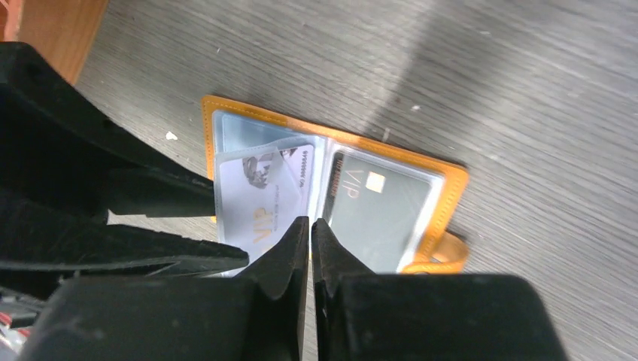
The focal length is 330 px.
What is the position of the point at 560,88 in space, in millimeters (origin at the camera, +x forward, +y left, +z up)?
(131, -100, 39)

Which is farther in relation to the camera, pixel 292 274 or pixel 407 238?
pixel 407 238

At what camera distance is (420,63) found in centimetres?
14.6

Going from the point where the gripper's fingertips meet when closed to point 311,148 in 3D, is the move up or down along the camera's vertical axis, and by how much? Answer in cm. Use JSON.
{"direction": "up", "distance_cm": 3.8}

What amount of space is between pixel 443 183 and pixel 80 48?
0.796ft

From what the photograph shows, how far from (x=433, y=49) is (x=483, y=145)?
51 mm

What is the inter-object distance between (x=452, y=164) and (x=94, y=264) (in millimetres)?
160

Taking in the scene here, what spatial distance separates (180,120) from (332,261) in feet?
0.57

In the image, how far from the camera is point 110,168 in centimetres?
14.3

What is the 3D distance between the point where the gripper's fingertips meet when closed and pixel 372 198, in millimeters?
50

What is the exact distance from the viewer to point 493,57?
0.13 m

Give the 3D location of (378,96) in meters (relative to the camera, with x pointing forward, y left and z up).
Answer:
(0.161, -0.032, 0.044)

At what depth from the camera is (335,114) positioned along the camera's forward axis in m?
0.18

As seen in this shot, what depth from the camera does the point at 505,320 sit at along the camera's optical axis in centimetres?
3.1

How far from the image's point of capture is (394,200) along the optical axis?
7.00 inches

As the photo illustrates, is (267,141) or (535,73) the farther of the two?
(267,141)

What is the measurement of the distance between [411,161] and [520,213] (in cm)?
6.0

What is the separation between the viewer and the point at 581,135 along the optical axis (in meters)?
0.14

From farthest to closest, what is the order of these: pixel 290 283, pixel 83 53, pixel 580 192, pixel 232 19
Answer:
1. pixel 83 53
2. pixel 232 19
3. pixel 580 192
4. pixel 290 283

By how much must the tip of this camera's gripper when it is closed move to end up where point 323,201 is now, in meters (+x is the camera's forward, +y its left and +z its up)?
(0.050, -0.008, 0.007)

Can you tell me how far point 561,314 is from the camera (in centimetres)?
18.4

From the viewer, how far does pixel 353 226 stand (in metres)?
0.20

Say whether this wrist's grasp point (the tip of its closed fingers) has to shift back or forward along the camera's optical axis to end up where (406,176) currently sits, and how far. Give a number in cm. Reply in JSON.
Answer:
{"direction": "forward", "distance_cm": 1.9}

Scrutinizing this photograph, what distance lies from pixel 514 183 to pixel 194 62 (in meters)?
0.19

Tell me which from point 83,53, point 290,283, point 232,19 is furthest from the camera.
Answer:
point 83,53

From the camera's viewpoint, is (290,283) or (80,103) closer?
(290,283)

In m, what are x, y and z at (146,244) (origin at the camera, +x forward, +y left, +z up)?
(0.134, 0.070, -0.025)
